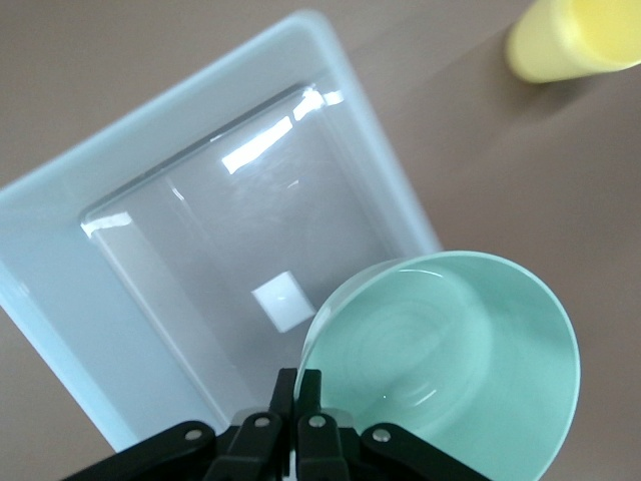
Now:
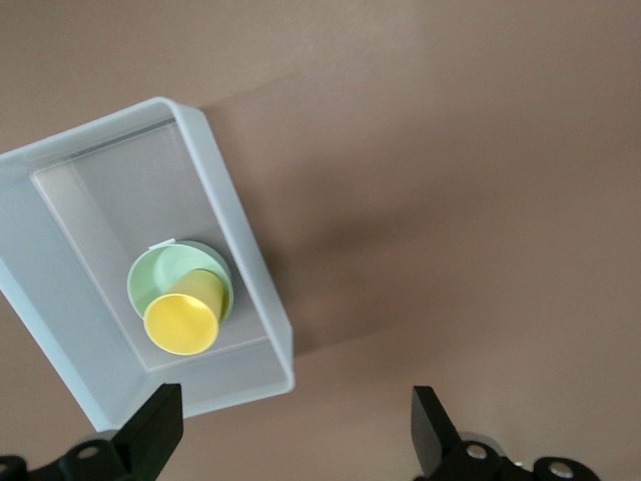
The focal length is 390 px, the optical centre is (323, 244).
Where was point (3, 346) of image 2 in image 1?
out of view
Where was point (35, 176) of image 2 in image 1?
[90, 222]
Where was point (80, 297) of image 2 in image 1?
[164, 384]
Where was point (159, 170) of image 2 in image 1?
[256, 179]
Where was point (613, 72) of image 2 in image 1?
out of view
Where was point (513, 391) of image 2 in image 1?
out of view
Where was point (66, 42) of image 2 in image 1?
[119, 28]
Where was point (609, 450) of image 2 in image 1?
out of view
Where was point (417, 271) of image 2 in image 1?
[626, 253]
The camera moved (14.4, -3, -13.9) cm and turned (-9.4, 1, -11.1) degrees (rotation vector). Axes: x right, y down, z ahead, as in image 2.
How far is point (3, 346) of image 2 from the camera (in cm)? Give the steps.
In image 1: out of view, so can't triangulate
Depth ≈ 52.5 cm
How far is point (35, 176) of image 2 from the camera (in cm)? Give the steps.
In image 1: (90, 222)
Lens distortion: small
With the camera's turn undone = (90, 222) rotated by (9.4, -1, 11.1) degrees = (88, 109)
Parallax in y = 109 − 176 = -67 px
Pixels from centre = 109 − 244 = -135 px
Depth = (focal length × move down − pixels from centre × move ahead) / parallax = (390 × (-3) − (-135) × (-13.9)) / (-67) = (-1170 − 1876.5) / (-67) = -3046.5 / (-67) = 45.5 cm
